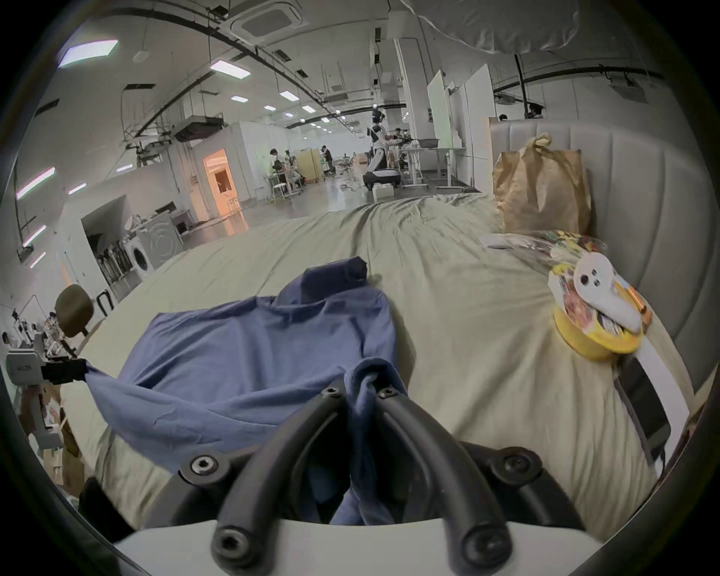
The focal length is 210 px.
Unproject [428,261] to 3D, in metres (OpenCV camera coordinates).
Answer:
(0.143, -0.055, 0.427)

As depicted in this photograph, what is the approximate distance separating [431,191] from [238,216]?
478.4 centimetres

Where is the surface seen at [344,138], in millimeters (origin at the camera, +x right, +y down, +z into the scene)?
(-535, -5149, 6135)

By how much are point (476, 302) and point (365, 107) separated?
8122mm

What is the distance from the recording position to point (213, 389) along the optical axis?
0.784 feet

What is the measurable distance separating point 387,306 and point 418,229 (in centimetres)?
35.1

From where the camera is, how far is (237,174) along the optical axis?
563.2cm

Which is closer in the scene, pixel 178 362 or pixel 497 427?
pixel 497 427

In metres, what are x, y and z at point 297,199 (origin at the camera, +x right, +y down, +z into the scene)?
(-1.536, -2.171, 4.774)

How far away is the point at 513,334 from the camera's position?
241 mm

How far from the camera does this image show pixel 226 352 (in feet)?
0.984

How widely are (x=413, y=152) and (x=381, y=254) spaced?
3.999 metres

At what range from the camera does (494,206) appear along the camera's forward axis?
2.154 ft

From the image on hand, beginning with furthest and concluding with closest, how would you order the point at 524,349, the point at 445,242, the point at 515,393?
the point at 445,242 > the point at 524,349 > the point at 515,393

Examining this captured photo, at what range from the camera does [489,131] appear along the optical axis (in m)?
0.679

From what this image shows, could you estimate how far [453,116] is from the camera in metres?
2.690

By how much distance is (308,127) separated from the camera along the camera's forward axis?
5.803 meters

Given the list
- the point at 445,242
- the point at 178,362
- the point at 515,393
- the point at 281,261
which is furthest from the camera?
the point at 281,261

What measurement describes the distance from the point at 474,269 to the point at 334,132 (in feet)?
25.674

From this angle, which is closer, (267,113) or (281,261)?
(281,261)

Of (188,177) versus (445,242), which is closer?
(445,242)

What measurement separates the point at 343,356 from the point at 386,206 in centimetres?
72.8

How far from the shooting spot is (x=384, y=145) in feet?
10.822
